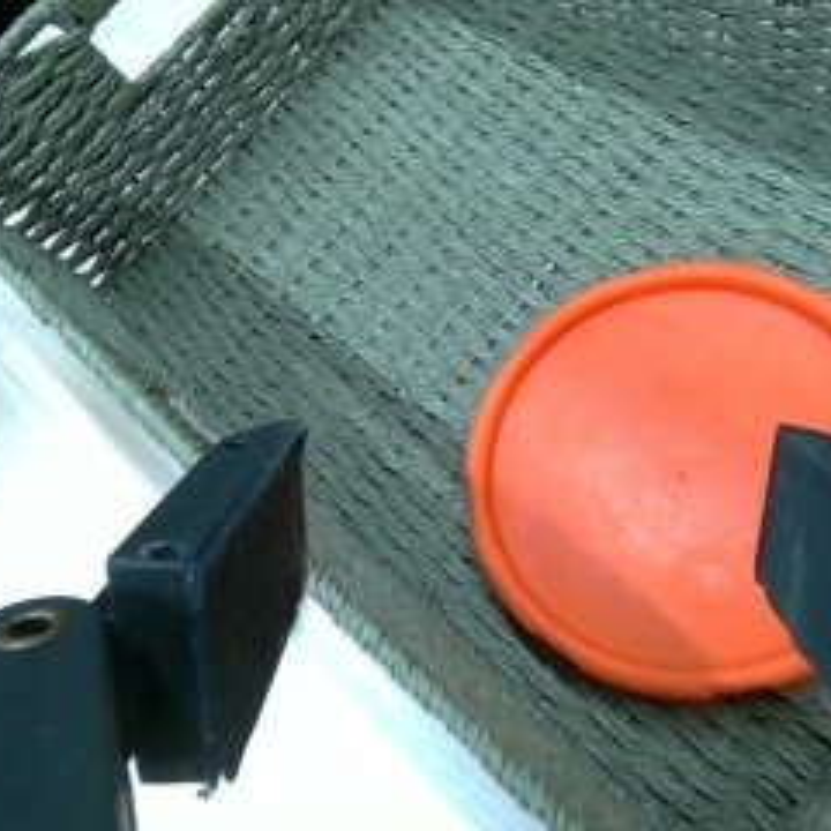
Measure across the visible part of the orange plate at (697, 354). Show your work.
True size ≈ 14.6 cm
Opposite edges: (564, 652), (813, 290)
Size in pixels = √((813 − 564)² + (652 − 290)²) = 439 px
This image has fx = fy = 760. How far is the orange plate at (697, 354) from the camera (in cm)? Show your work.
Depth = focal length × true size ÷ size in pixels = 760 × 14.6 ÷ 439 = 25.3 cm
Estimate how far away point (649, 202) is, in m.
0.311
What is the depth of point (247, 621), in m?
0.078
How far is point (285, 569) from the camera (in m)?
0.091
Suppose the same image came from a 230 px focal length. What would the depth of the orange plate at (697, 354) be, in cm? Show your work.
Depth = focal length × true size ÷ size in pixels = 230 × 14.6 ÷ 439 = 7.6 cm
